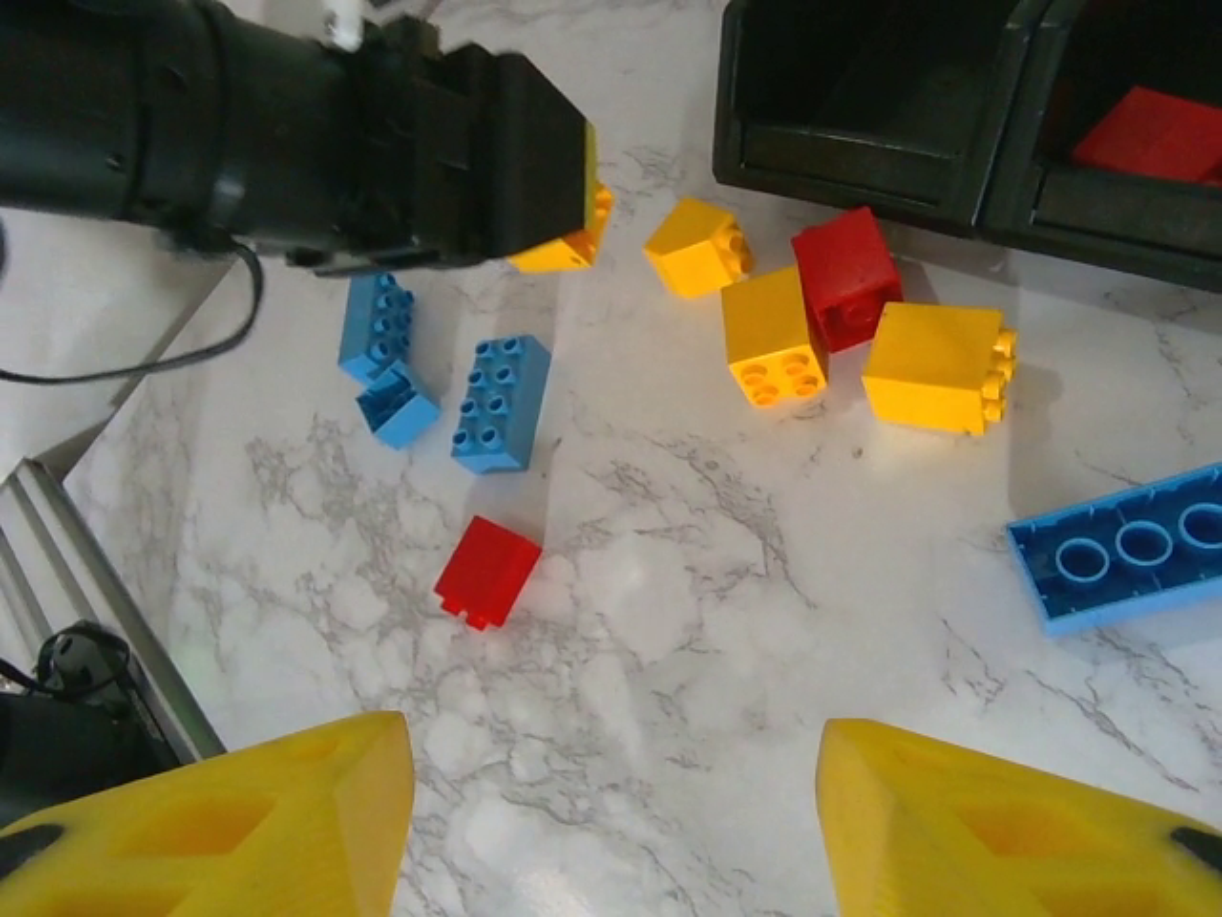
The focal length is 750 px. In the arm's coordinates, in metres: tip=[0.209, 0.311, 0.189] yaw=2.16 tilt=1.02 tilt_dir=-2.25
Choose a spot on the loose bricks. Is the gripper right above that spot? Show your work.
Loose bricks: at (821, 325)
Going straight down, the gripper lands at: (865, 836)
Gap right in the image ≈ 0.015 m (as if seen from straight overhead; perspective puts the point's pixel left of the landing spot)
Gap up in the image ≈ 0.174 m
Image right, in the arm's axes = (cos(yaw), sin(yaw)) = (cos(2.16), sin(2.16)) = (-0.556, 0.831)
Image up, in the arm's axes = (-sin(yaw), cos(yaw)) = (-0.831, -0.556)
Move = gap right × image right + gap up × image up = 0.015 × (-0.556, 0.831) + 0.174 × (-0.831, -0.556) = (-0.153, -0.084) m
Target = tip + move = (0.209, 0.311) + (-0.153, -0.084) = (0.056, 0.227) m
Length of the move = √((-0.153)² + (-0.084)²) = 0.175 m
Lined up (within 0.02 m)? 0.175 ≥ 0.02, so no
